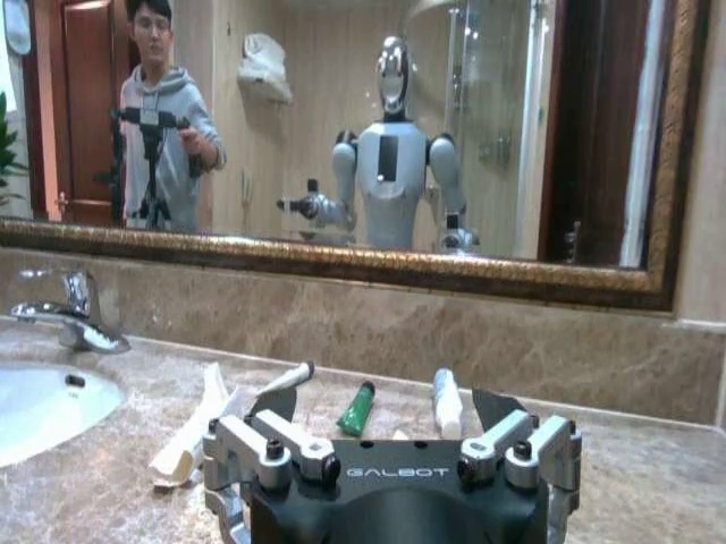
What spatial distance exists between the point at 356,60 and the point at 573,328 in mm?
2500

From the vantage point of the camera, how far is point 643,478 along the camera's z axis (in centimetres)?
44.8

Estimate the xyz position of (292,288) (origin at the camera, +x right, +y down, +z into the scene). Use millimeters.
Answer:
(-140, 11, 704)

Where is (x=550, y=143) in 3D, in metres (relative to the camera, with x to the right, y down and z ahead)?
(0.724, -0.402, 1.427)

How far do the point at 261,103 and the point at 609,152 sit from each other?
2147 millimetres

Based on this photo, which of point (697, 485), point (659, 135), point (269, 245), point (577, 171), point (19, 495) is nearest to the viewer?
point (19, 495)

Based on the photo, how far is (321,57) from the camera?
2.756 meters

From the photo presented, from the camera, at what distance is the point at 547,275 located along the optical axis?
1.937 ft

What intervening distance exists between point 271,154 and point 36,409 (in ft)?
7.846

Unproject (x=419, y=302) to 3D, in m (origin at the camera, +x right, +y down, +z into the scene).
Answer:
(0.095, 0.028, 0.647)

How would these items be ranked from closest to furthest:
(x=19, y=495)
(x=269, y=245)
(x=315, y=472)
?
(x=315, y=472), (x=19, y=495), (x=269, y=245)

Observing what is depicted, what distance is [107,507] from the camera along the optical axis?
367 mm

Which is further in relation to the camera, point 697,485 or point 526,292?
point 526,292

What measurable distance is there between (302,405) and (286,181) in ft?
7.923

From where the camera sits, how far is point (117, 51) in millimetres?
1969

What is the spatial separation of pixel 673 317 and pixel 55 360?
105.9 centimetres

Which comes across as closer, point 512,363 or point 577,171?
point 512,363

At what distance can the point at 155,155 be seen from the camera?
5.044 feet

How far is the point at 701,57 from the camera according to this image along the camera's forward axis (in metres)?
0.517

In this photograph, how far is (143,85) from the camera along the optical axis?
160.6cm

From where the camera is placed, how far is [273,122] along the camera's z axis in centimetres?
274.3

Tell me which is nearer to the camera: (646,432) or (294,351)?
(646,432)

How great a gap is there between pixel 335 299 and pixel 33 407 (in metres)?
0.466
